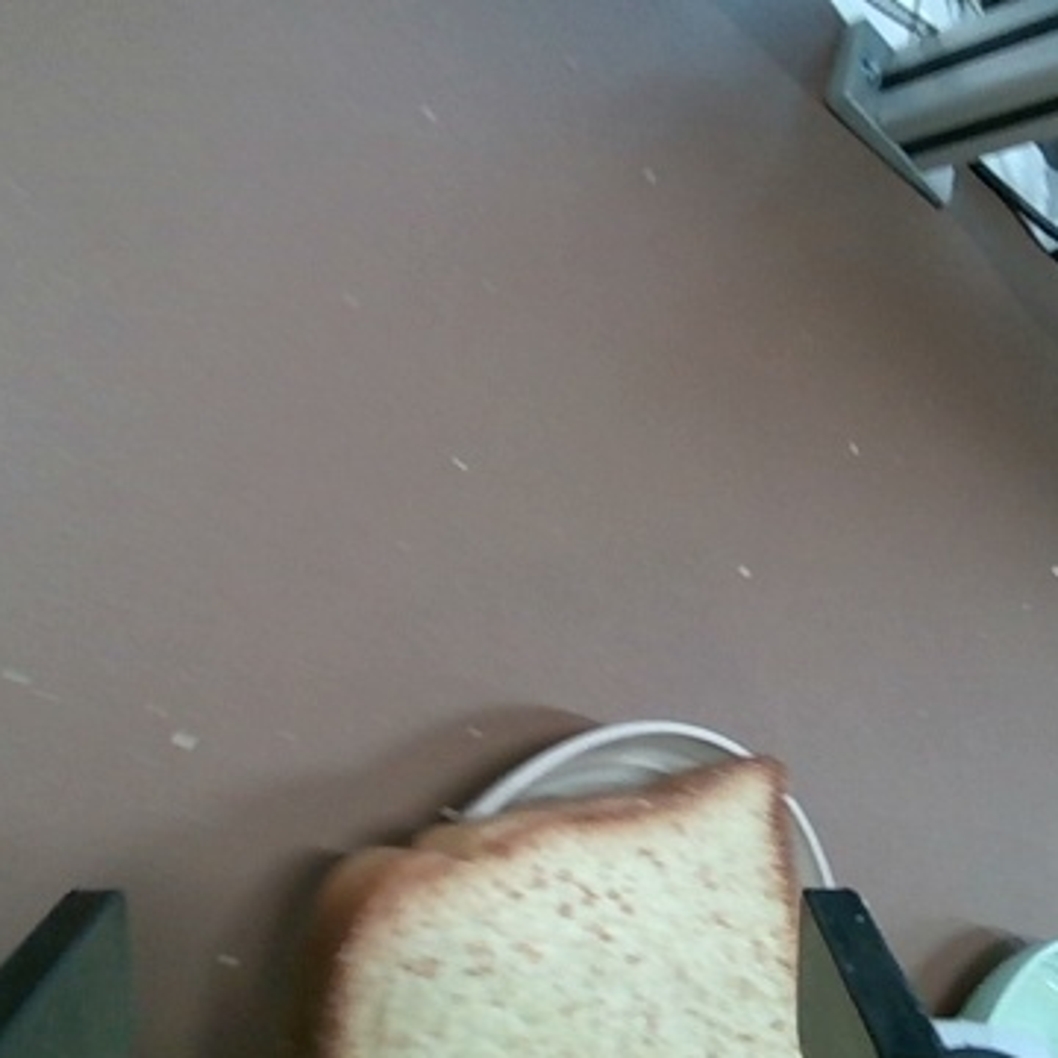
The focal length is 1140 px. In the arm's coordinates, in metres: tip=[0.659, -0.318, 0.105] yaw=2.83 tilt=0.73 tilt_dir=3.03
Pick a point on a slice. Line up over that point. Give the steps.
Slice: pixel (565, 983)
Spot straight below the gripper: (147, 786)
Error right in the image ≈ 0.080 m
Error up in the image ≈ -0.050 m
Image right, in the arm's axes = (cos(yaw), sin(yaw)) = (cos(2.83), sin(2.83)) = (-0.952, 0.307)
Image up, in the arm's axes = (-sin(yaw), cos(yaw)) = (-0.307, -0.952)
Move = error right * image right + error up * image up = 0.080 * (-0.952, 0.307) + (-0.050) * (-0.307, -0.952) = (-0.061, 0.072) m
Target = tip + move = (0.659, -0.318) + (-0.061, 0.072) = (0.598, -0.246) m
Distance to move = sqrt((-0.061)^2 + 0.072^2) = 0.094 m
Lined up before moving (within 0.02 m)? 0.094 >= 0.02, so no
